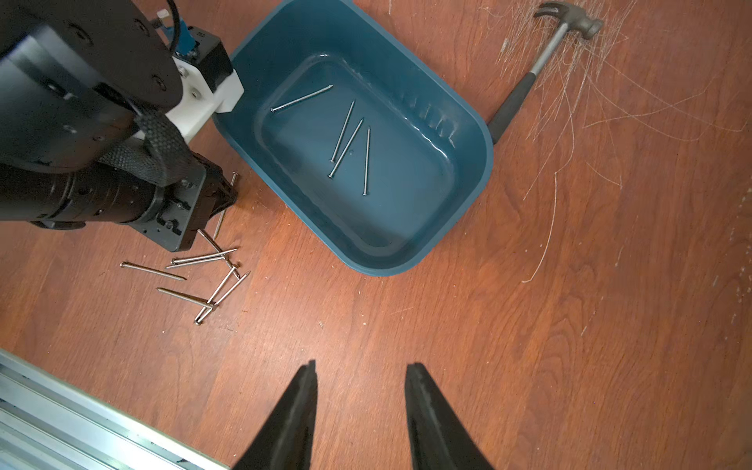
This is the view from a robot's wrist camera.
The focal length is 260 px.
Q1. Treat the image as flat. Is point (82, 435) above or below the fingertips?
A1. below

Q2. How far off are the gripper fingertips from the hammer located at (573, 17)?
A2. 390 mm

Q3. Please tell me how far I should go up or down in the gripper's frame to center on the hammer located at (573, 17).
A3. 154 mm up

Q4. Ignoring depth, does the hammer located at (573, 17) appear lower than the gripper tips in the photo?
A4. no

